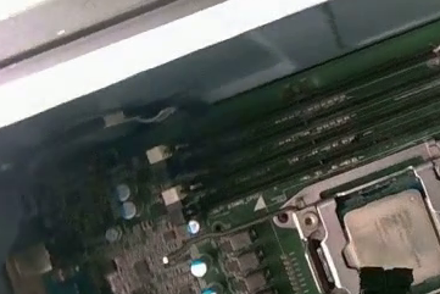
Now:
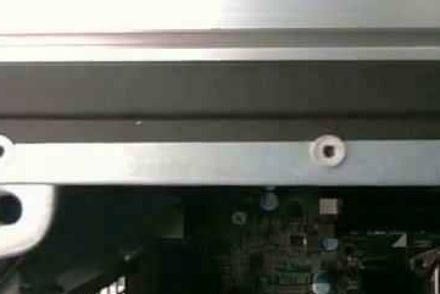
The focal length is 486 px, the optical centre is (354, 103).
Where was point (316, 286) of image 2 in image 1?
[193, 268]
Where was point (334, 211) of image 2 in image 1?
[177, 199]
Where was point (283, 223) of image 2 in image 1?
[152, 225]
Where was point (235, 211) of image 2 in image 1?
[106, 230]
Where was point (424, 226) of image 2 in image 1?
[275, 182]
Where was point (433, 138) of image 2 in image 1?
moved
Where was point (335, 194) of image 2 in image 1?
[179, 183]
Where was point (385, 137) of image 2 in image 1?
moved
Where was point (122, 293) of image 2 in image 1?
out of view
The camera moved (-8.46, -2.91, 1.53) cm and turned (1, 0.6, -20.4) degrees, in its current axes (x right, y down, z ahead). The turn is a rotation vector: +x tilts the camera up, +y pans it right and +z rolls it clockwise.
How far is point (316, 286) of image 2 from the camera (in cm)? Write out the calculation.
Same point in image 1: (193, 268)
Lens distortion: small
With the camera's turn undone = (193, 268) rotated by (-1, -0.6, 20.4) degrees = (137, 210)
Shift in x = 137 - 316 = -179 px
Pixels from centre = 137 - 354 = -217 px
Depth = (focal length * move right - pixels from centre * move ahead) / shift = (486 * (-8.46) - (-217) * 1.53) / (-179) = (-4111.56 - (-332.01)) / (-179) = -3779.55 / (-179) = 21.1 cm
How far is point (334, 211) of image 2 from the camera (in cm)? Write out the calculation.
Same point in image 1: (177, 199)
Lens distortion: small
With the camera's turn undone = (177, 199) rotated by (-1, -0.6, 20.4) degrees = (147, 139)
Shift in x = 147 - 334 = -187 px
Pixels from centre = 147 - 354 = -207 px
Depth = (focal length * move right - pixels from centre * move ahead) / shift = (486 * (-8.46) - (-207) * 1.53) / (-187) = (-4111.56 - (-316.71)) / (-187) = -3794.85 / (-187) = 20.3 cm
